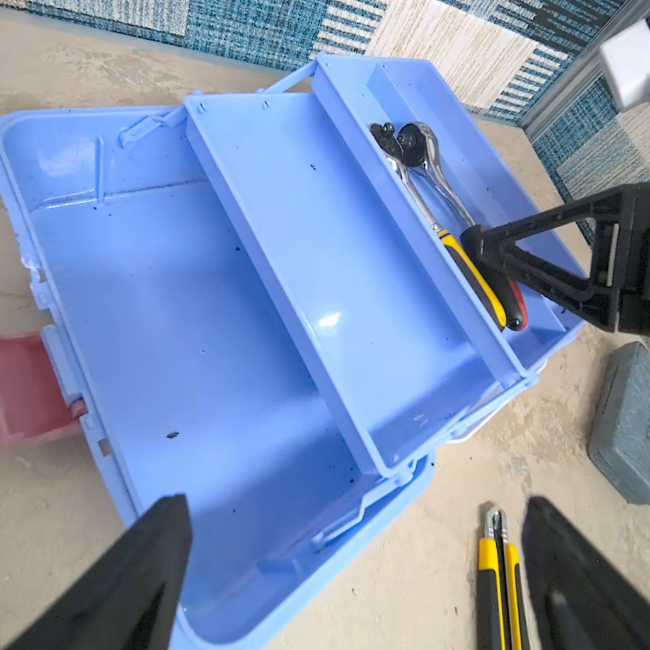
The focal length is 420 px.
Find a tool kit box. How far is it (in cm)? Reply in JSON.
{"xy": [252, 312], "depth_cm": 31.3}
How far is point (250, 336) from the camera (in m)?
0.303
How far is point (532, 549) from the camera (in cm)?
9.0
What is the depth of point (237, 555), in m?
0.238
